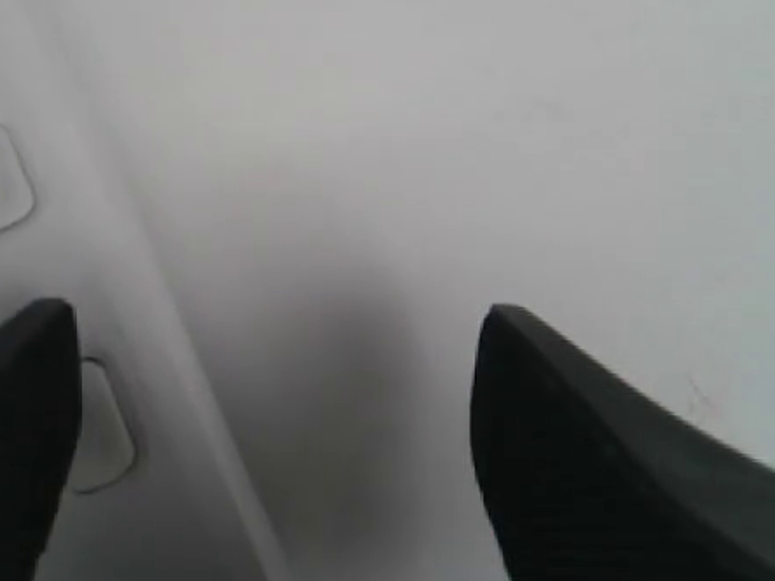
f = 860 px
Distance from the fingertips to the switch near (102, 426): 3 centimeters.
